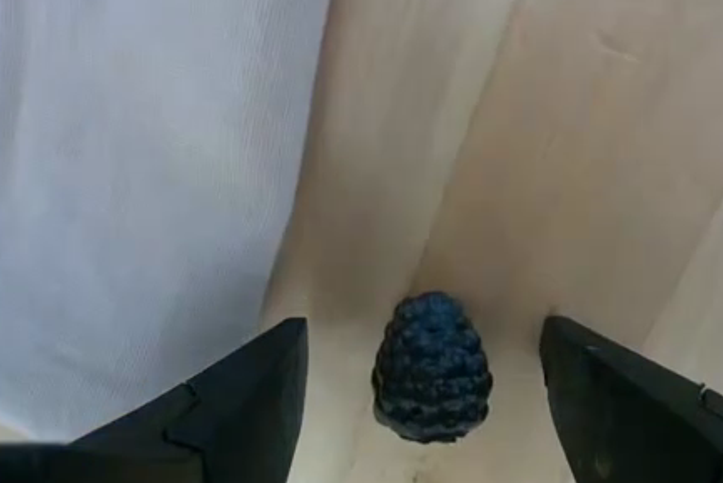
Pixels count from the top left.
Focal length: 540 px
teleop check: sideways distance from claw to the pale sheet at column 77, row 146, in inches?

left 2.5 in

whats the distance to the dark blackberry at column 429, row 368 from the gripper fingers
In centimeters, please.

1.4 cm

